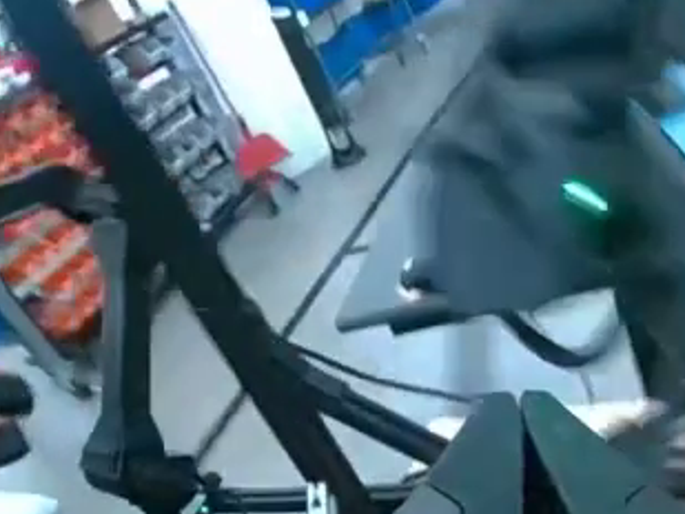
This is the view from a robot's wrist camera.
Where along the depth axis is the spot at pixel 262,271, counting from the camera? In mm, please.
3627mm
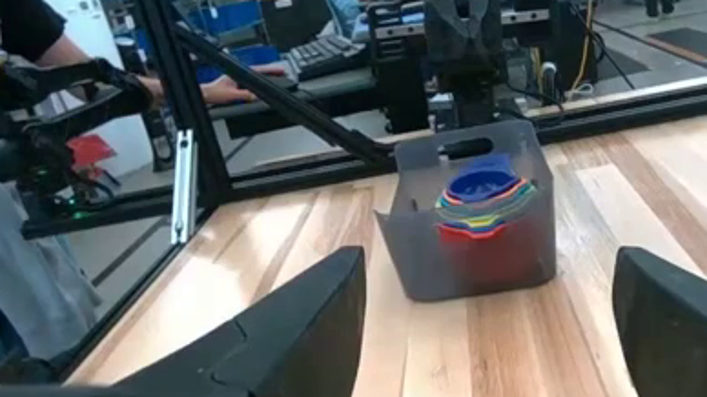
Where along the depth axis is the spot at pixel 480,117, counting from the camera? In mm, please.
722mm
